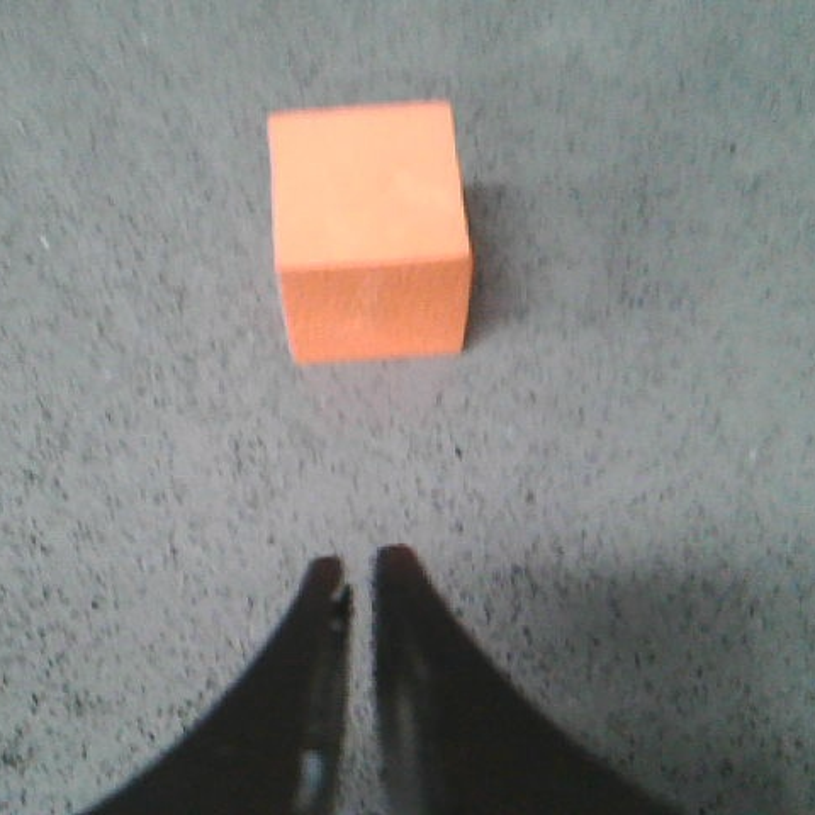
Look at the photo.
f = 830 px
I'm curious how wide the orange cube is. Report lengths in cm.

~5.7 cm

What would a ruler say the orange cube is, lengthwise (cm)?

~8.2 cm

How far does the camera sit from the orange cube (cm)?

~24.1 cm

